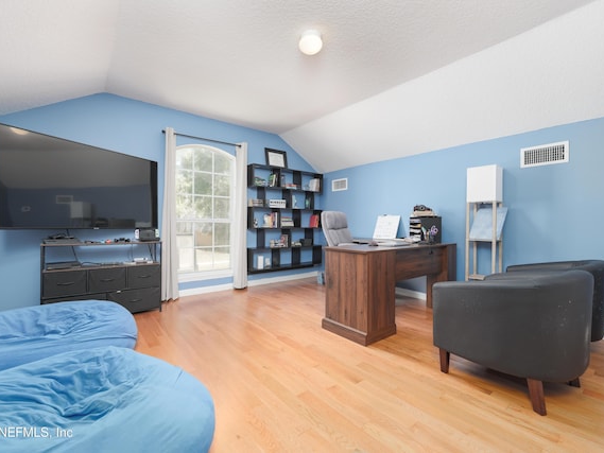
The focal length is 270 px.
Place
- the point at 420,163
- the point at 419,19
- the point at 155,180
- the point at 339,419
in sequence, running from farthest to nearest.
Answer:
the point at 420,163, the point at 155,180, the point at 419,19, the point at 339,419

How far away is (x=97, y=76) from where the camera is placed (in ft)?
9.31

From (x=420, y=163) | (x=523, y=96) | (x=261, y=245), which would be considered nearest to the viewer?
(x=523, y=96)

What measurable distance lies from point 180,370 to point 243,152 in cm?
355

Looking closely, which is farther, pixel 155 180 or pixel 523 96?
pixel 155 180

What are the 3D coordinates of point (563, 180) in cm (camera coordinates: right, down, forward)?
(273, -48, 289)

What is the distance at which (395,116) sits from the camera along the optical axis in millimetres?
3690

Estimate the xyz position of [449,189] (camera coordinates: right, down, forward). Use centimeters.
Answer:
(205, -52, 380)

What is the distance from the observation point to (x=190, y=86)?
126 inches

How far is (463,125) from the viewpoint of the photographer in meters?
3.42

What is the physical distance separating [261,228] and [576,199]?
13.2 feet

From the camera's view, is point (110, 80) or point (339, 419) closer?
point (339, 419)

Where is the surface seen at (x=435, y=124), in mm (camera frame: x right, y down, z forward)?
(1746, -1335, 3570)

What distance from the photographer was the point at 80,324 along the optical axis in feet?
6.72

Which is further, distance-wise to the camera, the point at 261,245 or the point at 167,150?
the point at 261,245

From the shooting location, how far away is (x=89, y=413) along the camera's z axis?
113 cm

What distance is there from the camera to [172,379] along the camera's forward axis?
1.40m

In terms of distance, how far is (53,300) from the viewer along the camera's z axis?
260 centimetres

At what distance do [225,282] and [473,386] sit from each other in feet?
11.6

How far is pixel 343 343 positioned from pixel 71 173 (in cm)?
322

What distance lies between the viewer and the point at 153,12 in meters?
2.05

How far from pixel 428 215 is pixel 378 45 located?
218 cm

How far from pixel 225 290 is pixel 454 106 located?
4.09m
